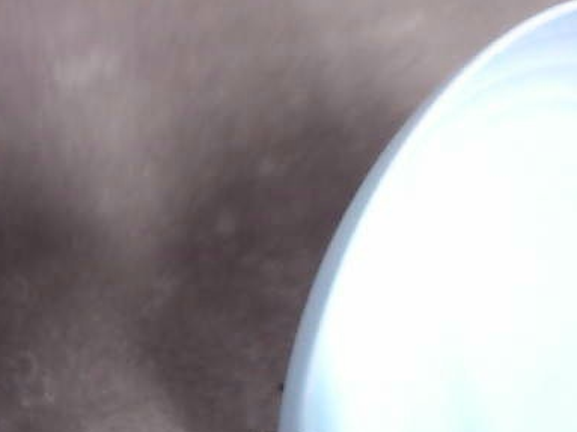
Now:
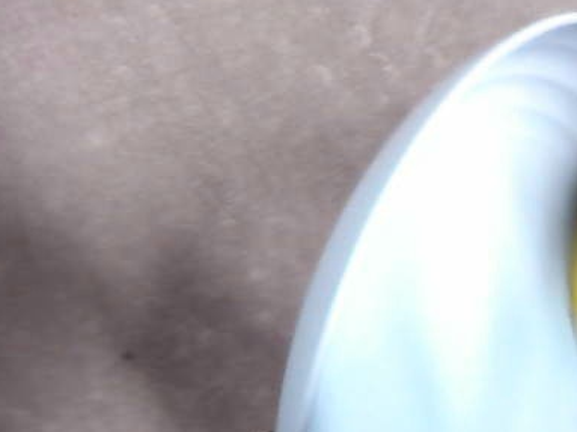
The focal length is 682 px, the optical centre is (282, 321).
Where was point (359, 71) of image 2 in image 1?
hidden
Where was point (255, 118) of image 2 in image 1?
hidden
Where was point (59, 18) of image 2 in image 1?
[246, 33]
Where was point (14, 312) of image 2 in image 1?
[184, 328]
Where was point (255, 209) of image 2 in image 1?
hidden
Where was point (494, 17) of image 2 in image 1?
out of view
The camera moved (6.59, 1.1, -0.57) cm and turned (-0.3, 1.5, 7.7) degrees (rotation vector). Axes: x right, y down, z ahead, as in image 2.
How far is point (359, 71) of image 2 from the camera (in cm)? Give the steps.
Match in image 1: hidden, so can't triangulate
Depth ≈ 38.4 cm
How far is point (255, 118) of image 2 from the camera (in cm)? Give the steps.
Match in image 1: hidden, so can't triangulate
Depth ≈ 35.5 cm
